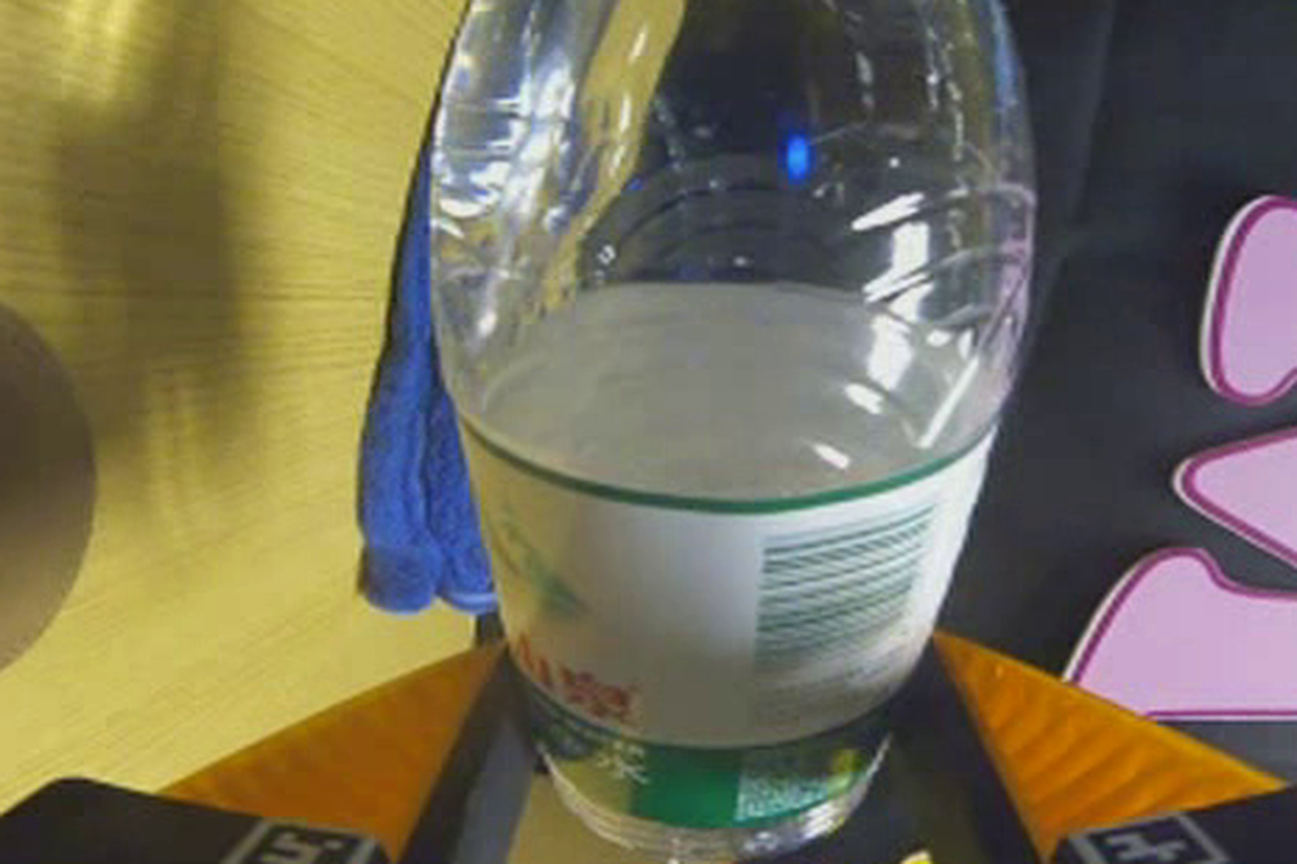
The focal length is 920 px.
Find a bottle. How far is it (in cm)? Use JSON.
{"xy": [728, 180], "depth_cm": 8.1}
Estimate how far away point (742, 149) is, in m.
0.079
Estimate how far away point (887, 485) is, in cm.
9.3
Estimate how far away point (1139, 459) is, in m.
0.506
